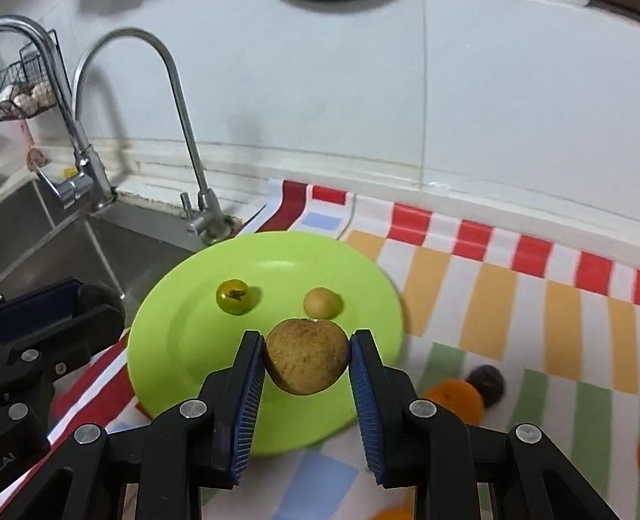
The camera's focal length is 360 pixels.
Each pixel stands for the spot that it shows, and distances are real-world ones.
I'm wondering how far pixel (98, 111) is from pixel (305, 115). A rough figure will do. Reply in plain English.

About 44 cm, straight-line.

Can you tell if pixel (305, 115) is more than 26 cm away from the camera?

Yes.

Quick check: how far is pixel (265, 115) from pixel (155, 142)? A rough figure will do. Reply in plain English.

roughly 24 cm

Estimate the camera's range to pixel (98, 111). A rough figure will do. Reply in plain English.

Looks like 54 cm.

